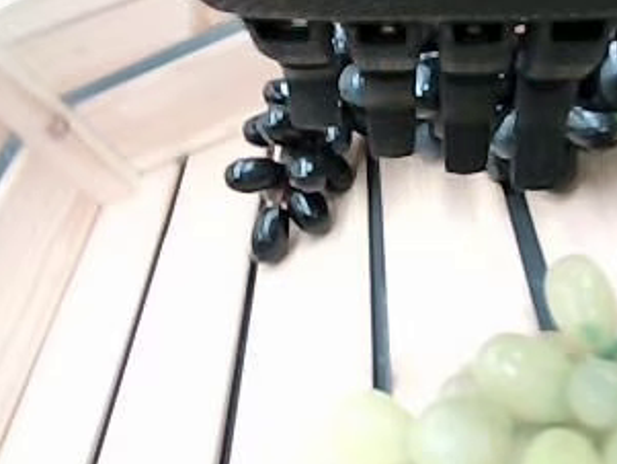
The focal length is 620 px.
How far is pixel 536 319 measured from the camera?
18.9cm

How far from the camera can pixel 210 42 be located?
38.4 centimetres

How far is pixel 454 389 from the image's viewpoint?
147 mm

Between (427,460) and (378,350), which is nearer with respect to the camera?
(427,460)

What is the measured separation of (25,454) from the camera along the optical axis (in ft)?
0.882

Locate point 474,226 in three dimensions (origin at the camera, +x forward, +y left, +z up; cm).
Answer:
(23.1, -6.3, 0.2)

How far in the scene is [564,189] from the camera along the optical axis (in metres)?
0.219

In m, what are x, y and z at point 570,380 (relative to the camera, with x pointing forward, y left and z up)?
(0.132, -0.058, -0.033)

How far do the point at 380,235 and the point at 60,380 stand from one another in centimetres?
14.9

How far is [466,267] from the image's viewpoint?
8.69 inches

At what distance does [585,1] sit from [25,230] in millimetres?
340

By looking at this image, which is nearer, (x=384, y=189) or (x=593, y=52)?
(x=593, y=52)

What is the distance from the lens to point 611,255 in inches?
7.42

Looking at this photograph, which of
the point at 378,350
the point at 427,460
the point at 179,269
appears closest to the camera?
the point at 427,460

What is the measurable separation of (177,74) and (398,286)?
0.207 meters

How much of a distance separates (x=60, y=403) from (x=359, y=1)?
246mm

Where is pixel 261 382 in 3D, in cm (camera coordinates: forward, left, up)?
(23.8, 1.6, -5.5)

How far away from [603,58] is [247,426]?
0.605 feet

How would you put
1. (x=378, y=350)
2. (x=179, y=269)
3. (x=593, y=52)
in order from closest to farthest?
(x=593, y=52) < (x=378, y=350) < (x=179, y=269)

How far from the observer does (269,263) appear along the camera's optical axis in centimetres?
27.3

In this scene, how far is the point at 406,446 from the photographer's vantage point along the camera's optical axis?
142 millimetres

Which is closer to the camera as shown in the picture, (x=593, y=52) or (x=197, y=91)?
(x=593, y=52)
